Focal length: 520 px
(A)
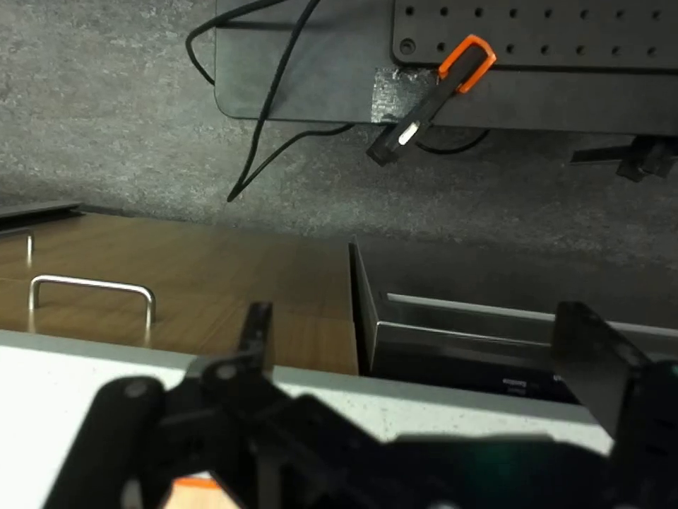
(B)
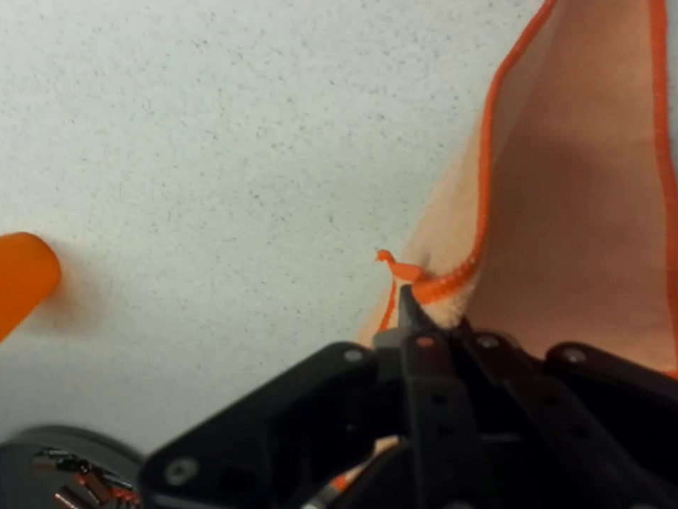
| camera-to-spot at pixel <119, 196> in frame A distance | 125.4 cm |
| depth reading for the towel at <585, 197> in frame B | 27.4 cm |
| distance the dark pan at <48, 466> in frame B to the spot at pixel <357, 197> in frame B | 42.3 cm |
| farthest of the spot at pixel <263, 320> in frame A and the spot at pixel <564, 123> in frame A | the spot at pixel <564, 123> in frame A |
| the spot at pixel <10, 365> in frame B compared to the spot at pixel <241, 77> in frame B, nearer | the spot at pixel <241, 77> in frame B |
